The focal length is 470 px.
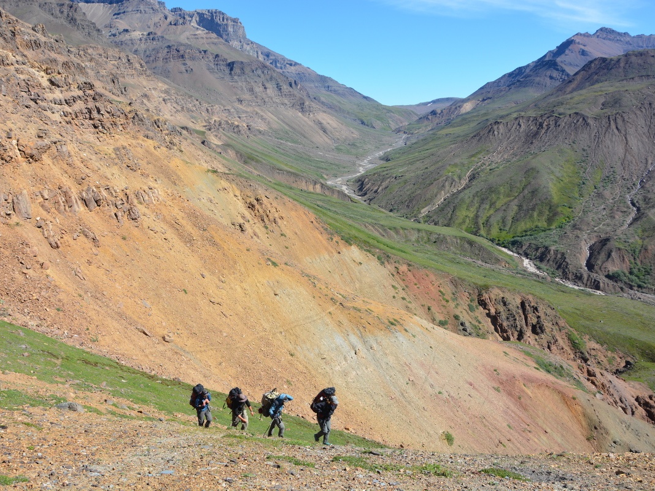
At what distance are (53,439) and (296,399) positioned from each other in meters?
16.7

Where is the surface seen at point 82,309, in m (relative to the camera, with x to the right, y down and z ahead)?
(-11.97, 3.14, 23.16)

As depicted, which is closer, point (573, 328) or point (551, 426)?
point (551, 426)

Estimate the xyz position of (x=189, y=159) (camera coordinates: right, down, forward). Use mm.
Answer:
(-15286, -9524, 52433)

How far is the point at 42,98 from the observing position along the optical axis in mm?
34619

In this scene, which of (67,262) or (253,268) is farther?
(253,268)

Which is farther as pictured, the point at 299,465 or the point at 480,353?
the point at 480,353

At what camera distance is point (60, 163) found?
2942 cm

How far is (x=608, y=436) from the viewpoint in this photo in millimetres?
39605

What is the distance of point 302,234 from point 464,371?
25339mm

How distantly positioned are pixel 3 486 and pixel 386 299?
160 feet

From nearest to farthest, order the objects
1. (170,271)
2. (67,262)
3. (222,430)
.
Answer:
(222,430)
(67,262)
(170,271)

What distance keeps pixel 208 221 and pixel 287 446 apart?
25283mm

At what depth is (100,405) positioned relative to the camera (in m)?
15.7

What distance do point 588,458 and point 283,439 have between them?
1154 cm

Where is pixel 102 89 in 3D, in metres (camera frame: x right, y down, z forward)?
(-36.66, -25.44, 77.06)

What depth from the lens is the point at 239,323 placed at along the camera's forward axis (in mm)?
30657

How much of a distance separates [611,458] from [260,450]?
13180mm

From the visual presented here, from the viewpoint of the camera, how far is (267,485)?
1086cm

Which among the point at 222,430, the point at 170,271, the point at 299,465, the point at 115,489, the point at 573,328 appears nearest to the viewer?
the point at 115,489

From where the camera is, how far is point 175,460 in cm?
1168

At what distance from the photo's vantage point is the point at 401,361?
35503 mm

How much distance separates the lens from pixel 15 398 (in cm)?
1353
